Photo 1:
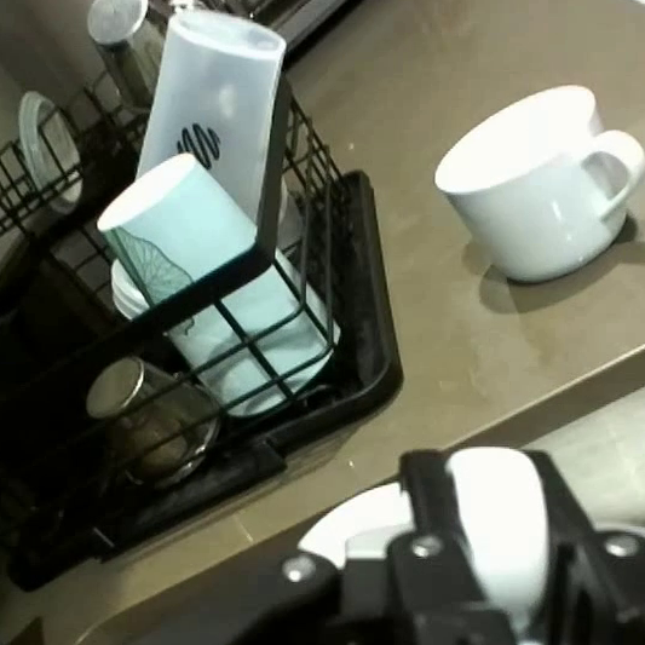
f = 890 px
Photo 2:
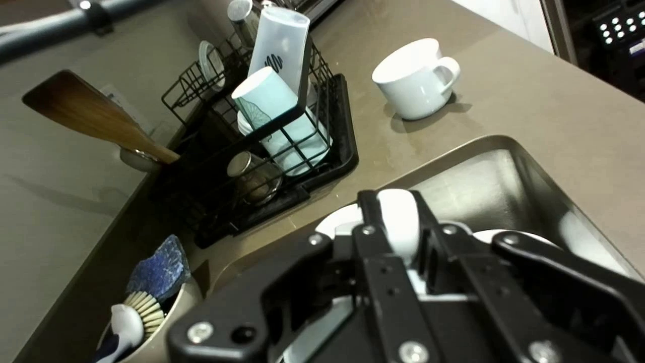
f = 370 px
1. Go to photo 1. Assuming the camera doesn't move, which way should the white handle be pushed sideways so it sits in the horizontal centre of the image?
left
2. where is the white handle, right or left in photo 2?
right
